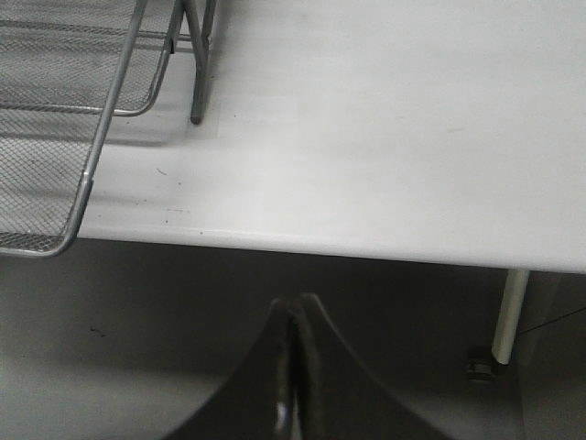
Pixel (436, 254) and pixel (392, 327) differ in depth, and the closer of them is pixel (436, 254).
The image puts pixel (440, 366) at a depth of 105 centimetres.
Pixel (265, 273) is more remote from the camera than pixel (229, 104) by 70 centimetres.
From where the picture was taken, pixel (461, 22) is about 48 centimetres away.
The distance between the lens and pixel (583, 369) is 74 centimetres.
